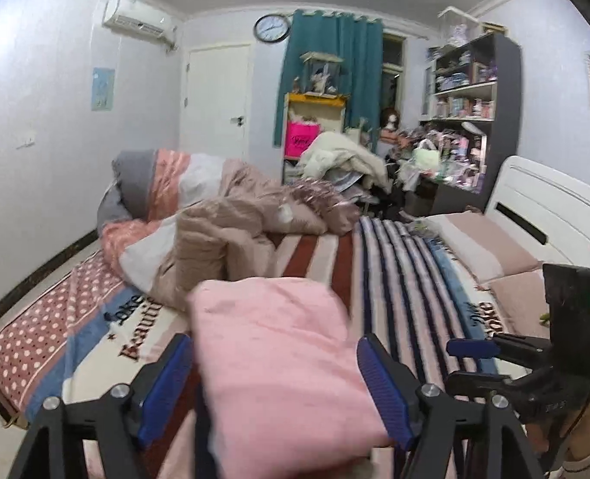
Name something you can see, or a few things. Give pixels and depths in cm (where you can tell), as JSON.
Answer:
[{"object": "striped bed", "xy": [398, 286], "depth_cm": 86.2}, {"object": "soft pink folded garment", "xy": [277, 364]}]

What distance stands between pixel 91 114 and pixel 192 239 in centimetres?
216.3

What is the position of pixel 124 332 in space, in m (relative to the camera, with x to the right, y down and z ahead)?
(-0.403, 0.213, 0.502)

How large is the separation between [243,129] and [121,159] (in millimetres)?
2381

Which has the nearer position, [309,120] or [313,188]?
[313,188]

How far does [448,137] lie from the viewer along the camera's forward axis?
198.6 cm

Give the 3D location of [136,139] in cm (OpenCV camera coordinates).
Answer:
(-161.9, -110.6, 227.3)

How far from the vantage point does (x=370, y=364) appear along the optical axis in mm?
98

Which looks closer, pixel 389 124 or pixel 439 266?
pixel 439 266

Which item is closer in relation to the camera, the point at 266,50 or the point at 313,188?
the point at 313,188

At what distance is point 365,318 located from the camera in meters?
0.69

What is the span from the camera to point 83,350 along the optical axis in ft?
1.38

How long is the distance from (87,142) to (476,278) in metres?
2.79

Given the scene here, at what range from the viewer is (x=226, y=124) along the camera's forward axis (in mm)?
2969

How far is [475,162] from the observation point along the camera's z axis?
1.68 meters

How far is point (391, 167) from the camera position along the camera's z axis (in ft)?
8.11

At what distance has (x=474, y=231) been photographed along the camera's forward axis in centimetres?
118.8

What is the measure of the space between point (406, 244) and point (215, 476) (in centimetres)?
118.0
